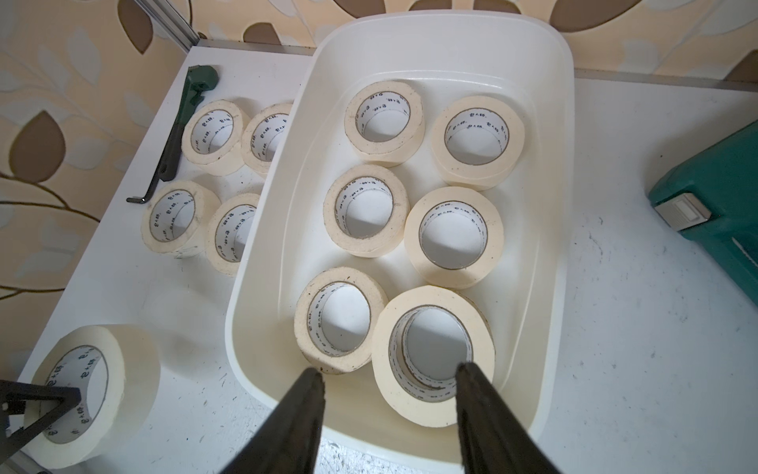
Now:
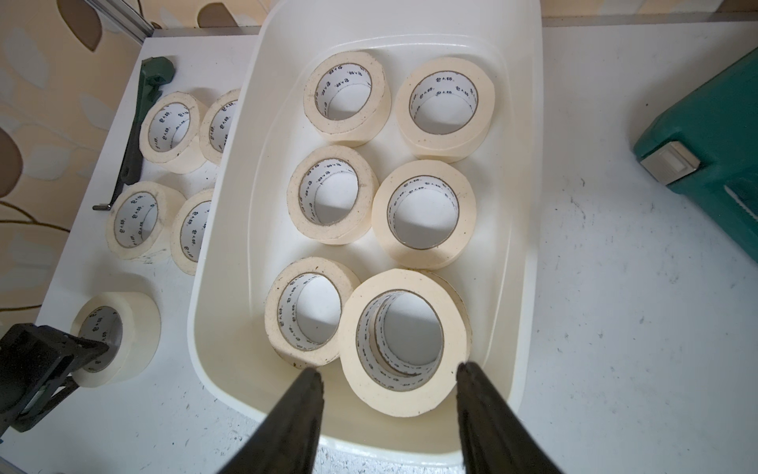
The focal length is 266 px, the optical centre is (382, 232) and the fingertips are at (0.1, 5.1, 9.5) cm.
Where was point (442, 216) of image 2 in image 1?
[469, 240]
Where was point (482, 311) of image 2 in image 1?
[504, 333]
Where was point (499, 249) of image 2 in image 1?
[522, 276]
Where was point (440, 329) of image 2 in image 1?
[468, 347]
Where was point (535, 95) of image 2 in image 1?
[566, 140]
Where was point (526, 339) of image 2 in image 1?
[553, 364]
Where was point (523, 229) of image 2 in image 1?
[550, 259]
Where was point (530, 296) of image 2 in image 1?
[557, 322]
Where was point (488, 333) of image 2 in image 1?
[509, 354]
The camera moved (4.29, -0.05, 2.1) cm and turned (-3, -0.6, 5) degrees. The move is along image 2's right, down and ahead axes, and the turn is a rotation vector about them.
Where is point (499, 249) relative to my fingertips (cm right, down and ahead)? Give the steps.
Same point in image 1: (522, 276)
Lens distortion: small
Without the rotation = (522, 276) rotated by (3, 0.6, -5) degrees = (527, 250)
Parallax in x = 527 − 499 = 28 px
Pixels from centre = 527 − 382 = 145 px
Depth = (focal length × move right − pixels from centre × move ahead) / parallax = (266 × 4.29 − 145 × 2.1) / 28 = (1141.14 − 304.5) / 28 = 836.64 / 28 = 29.9 cm
Right of the camera ≈ 13.1 cm
Down from the camera ≈ 1.7 cm
Offset = (right, down, depth) − fingertips = (13.1, 1.7, 29.9) − (0.1, 5.1, 9.5) = (13.0, -3.4, 20.4) cm
If I closed now, would that point be between the fingertips? no
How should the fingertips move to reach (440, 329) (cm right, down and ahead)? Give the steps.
Same point in image 1: (468, 347)
Lens distortion: small
Without the rotation = (468, 347) rotated by (3, 0.6, -5) degrees = (478, 323)
Parallax in x = 478 − 440 = 38 px
Pixels from centre = 478 − 382 = 96 px
Depth = (focal length × move right − pixels from centre × move ahead) / parallax = (266 × 4.29 − 96 × 2.1) / 38 = (1141.14 − 201.6) / 38 = 939.54 / 38 = 24.7 cm
Right of the camera ≈ 5.4 cm
Down from the camera ≈ 8.4 cm
Offset = (right, down, depth) − fingertips = (5.4, 8.4, 24.7) − (0.1, 5.1, 9.5) = (5.3, 3.3, 15.2) cm
If I closed now, would that point be between the fingertips? no
